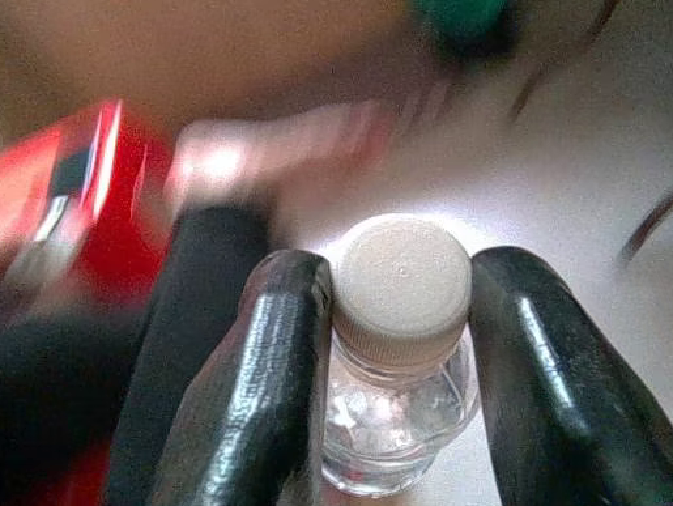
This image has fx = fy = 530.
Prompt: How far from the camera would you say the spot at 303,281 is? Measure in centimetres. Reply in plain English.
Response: It's roughly 8.3 centimetres from the lens.

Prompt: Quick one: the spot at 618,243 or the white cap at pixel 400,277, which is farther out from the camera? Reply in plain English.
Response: I'd go with the spot at 618,243.

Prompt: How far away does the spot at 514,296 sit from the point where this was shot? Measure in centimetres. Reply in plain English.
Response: Its depth is about 7.6 centimetres.

